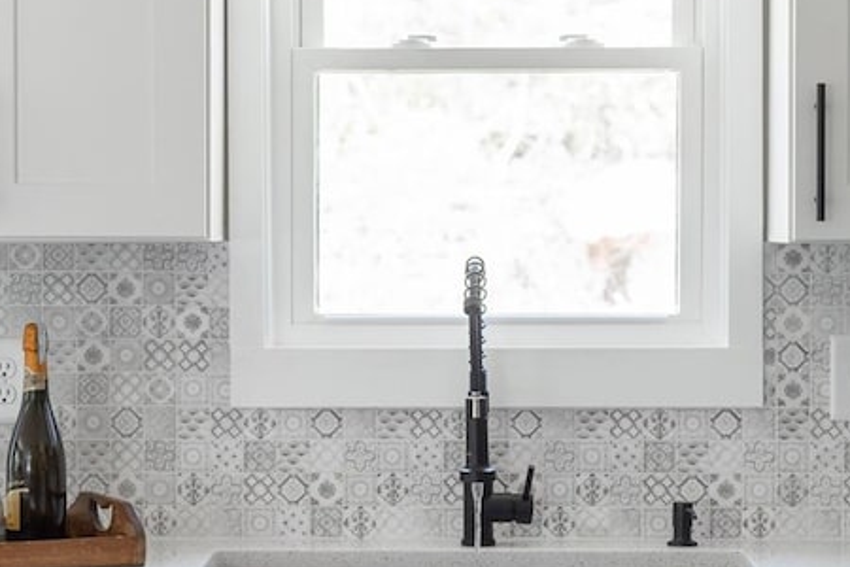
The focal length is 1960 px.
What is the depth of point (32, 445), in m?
2.924
